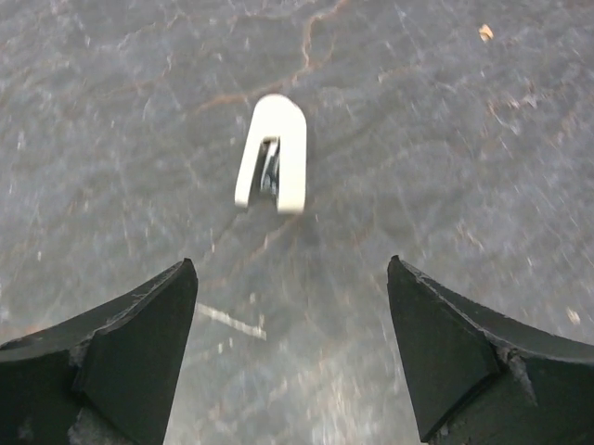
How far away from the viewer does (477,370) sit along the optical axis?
77 millimetres

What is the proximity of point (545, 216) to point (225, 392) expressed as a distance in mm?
236

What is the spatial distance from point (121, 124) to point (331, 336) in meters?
0.188

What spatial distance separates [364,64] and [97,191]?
0.633 feet

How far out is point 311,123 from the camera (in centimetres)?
26.5

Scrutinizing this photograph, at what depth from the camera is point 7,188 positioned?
0.242 metres

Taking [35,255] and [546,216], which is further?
[546,216]

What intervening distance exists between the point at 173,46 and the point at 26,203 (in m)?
0.136

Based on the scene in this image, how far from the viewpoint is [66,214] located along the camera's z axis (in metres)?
0.242

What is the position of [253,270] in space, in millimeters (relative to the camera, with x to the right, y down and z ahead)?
(-27, 29, 247)

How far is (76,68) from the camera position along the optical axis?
257mm

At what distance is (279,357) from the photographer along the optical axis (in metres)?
0.240

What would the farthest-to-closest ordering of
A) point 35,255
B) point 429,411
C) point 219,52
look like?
point 219,52, point 35,255, point 429,411

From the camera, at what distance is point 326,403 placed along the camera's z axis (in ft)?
0.783

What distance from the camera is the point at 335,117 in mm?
267

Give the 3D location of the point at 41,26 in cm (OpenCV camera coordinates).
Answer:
(-16.7, -12.8, 25.9)

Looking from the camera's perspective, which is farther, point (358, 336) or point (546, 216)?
point (546, 216)

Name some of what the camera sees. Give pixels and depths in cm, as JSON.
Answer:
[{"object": "stapler", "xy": [273, 153], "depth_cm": 23.9}, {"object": "thin pale strip", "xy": [228, 320], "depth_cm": 24.1}]
